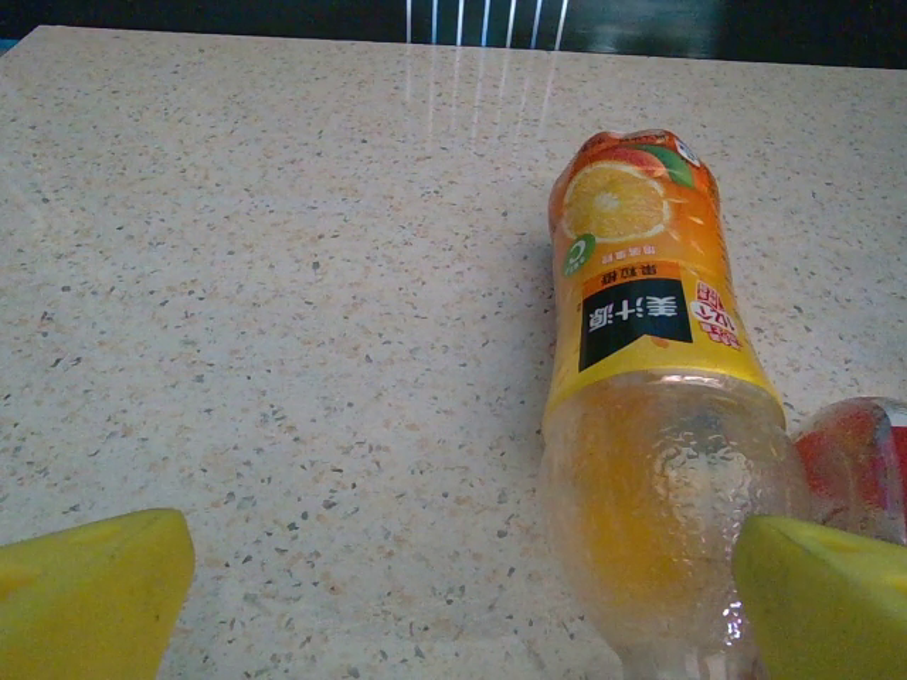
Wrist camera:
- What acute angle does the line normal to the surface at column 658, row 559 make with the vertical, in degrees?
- 41 deg
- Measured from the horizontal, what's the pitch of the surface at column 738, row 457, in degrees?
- 12 deg
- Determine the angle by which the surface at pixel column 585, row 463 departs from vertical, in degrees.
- 37 deg
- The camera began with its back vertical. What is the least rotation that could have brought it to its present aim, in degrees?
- 49 deg
